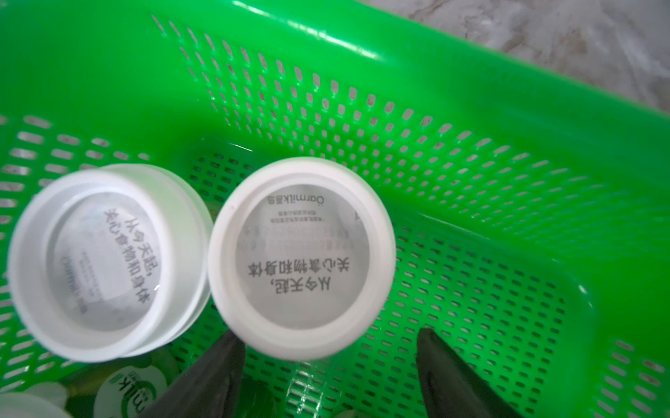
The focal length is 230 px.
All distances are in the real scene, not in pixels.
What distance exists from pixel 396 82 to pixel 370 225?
0.150 feet

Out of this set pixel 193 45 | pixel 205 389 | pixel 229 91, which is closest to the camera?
pixel 205 389

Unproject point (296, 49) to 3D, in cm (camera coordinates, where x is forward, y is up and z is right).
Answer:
(7.8, 4.9, -1.1)

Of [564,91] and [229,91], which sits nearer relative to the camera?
[564,91]

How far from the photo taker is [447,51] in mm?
70

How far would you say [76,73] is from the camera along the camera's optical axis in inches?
3.94

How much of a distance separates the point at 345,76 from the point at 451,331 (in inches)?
6.35

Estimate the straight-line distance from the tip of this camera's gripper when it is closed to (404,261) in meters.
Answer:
0.083

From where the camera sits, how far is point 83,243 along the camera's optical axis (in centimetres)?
9.0

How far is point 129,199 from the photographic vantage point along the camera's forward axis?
0.282ft

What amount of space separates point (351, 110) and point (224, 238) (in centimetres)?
6.8

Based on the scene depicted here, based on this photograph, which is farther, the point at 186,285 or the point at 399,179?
the point at 399,179

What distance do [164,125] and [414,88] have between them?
0.145 metres

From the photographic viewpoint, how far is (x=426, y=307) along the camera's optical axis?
0.158 m

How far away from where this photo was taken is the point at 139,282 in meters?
0.090

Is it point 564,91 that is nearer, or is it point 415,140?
point 564,91

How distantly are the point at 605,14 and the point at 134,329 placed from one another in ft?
1.072

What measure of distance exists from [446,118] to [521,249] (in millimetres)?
125

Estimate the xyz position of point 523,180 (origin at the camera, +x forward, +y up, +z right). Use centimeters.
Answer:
(9.7, 1.0, 8.1)

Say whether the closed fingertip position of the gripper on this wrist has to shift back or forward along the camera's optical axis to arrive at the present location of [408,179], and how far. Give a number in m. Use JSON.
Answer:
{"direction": "forward", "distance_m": 0.036}

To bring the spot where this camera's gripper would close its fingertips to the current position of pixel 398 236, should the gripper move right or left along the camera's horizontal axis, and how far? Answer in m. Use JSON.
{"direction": "right", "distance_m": 0.046}

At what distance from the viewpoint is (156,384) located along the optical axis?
137 mm

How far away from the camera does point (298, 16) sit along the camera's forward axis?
0.072 meters

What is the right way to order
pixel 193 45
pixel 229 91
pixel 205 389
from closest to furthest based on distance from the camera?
pixel 205 389
pixel 193 45
pixel 229 91

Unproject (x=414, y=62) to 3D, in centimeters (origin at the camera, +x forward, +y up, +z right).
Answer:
(7.1, 4.1, 2.6)

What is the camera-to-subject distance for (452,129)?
8.7 cm

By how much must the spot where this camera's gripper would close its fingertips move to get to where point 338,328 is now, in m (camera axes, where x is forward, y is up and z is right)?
(-0.013, 0.011, 0.002)
